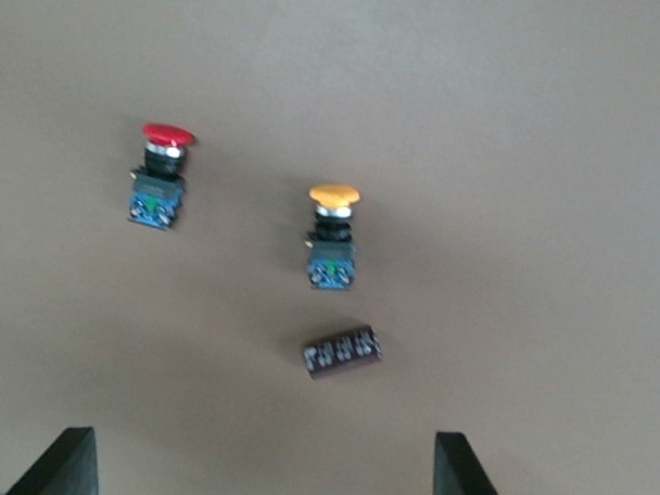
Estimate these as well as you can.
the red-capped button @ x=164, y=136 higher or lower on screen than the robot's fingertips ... higher
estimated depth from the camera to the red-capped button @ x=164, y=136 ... 43.8 centimetres
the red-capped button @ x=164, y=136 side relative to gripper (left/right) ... left
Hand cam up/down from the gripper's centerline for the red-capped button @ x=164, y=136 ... up
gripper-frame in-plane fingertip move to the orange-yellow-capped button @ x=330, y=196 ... right by 3.0 centimetres, then up by 5.8 centimetres
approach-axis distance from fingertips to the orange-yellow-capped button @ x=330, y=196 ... 29.0 centimetres
